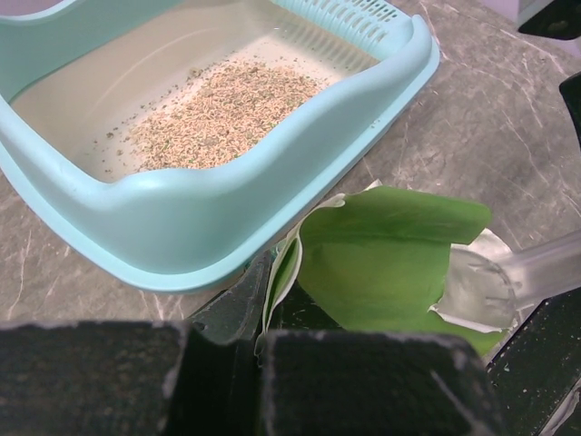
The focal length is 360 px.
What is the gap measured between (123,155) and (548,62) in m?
0.672

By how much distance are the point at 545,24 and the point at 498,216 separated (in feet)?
0.865

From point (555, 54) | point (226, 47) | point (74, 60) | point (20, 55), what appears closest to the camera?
point (20, 55)

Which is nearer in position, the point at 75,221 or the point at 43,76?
the point at 75,221

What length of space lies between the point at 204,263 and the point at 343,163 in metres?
0.160

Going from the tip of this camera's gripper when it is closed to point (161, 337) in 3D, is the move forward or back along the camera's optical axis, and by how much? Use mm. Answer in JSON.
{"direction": "back", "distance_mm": 116}

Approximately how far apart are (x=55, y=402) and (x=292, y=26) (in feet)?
1.998

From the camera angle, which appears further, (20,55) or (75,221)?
(20,55)

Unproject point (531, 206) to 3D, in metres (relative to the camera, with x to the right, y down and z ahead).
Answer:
(0.302, -0.017, 0.439)

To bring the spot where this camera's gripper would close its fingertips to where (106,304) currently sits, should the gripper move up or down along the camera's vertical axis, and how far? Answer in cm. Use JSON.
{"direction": "down", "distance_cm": 6.9}

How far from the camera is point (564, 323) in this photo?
1.206 ft

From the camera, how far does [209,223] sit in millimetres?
251

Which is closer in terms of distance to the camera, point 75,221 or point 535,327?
point 75,221

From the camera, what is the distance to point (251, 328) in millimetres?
75

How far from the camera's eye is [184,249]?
0.258 meters

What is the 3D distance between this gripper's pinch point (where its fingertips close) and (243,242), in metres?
0.145

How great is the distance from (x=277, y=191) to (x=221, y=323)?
217 millimetres

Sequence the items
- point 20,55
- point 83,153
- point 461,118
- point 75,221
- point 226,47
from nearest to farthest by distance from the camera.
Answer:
point 75,221
point 20,55
point 83,153
point 461,118
point 226,47

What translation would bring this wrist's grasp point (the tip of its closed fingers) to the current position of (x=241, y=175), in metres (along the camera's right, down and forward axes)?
(-0.027, -0.049, 0.100)

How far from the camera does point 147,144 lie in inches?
17.98

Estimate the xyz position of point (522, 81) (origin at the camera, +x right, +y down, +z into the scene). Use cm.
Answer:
(36.6, -21.8, 55.2)

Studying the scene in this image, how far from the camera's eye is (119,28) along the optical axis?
0.415 meters

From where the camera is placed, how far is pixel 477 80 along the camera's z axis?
1.799 feet

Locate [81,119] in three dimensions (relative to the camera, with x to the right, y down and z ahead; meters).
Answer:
(-0.256, -0.124, 0.433)

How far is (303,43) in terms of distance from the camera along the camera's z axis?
552 mm

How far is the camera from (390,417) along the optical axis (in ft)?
0.096

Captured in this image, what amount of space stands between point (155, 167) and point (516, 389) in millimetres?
457
